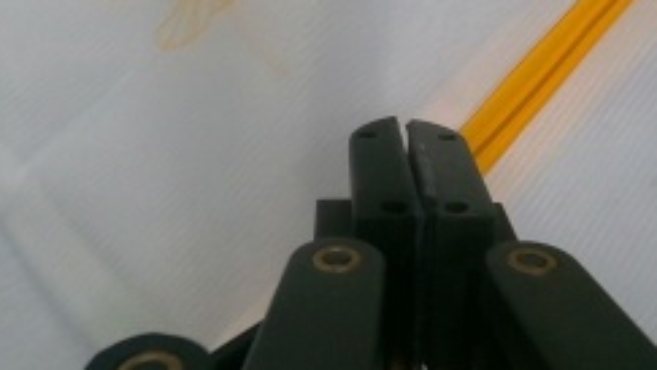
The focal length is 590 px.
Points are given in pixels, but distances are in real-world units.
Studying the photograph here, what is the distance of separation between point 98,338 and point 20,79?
60 millimetres

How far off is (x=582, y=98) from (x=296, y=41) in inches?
2.48

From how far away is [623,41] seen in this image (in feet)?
0.401

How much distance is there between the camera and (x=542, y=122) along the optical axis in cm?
12.1

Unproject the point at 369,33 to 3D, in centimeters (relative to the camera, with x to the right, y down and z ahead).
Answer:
(0.9, -3.4, 13.0)

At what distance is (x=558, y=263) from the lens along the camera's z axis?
72 millimetres

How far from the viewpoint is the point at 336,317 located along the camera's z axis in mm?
64

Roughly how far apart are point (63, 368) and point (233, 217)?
45 millimetres

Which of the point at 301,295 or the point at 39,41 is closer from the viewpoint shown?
the point at 301,295

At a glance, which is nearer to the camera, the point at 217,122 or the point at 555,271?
the point at 555,271

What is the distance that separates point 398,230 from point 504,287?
1.7cm

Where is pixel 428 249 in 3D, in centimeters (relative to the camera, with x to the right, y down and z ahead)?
(1.4, 0.9, 7.9)

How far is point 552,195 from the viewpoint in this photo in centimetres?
11.8

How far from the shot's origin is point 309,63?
5.09 inches

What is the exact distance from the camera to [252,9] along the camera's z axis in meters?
0.131

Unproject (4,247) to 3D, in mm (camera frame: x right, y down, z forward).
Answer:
(-68, 13, 126)

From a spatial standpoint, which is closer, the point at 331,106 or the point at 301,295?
the point at 301,295

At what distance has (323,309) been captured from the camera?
2.56 inches

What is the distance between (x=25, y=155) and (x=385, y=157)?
84mm

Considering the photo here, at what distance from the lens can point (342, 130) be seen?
0.416ft

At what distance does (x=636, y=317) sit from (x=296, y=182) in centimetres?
7.4
